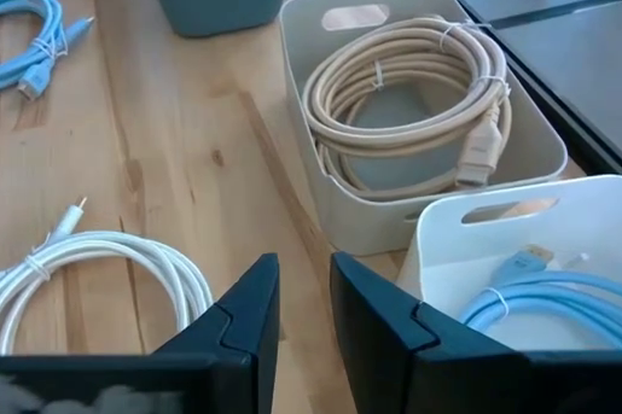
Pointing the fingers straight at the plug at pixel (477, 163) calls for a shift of 98 mm right and 5 mm up.
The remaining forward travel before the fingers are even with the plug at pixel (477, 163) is 110 mm.
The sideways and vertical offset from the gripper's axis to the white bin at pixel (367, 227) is 45 mm right and 37 mm down.
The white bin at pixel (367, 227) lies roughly 135 mm from the fingertips.
